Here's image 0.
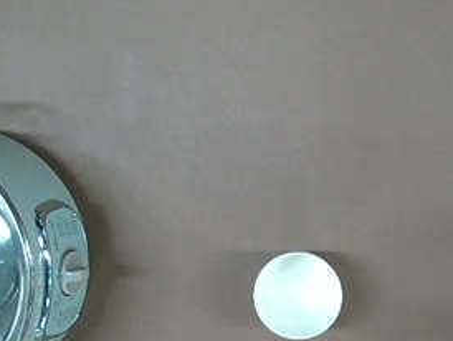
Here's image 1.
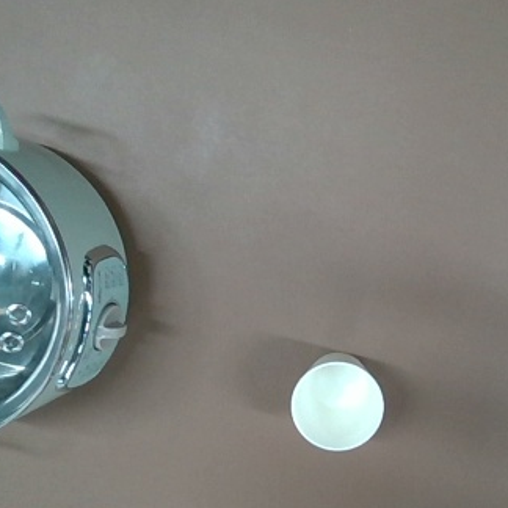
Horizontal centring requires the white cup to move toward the left.
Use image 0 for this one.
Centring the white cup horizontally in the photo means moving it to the left.
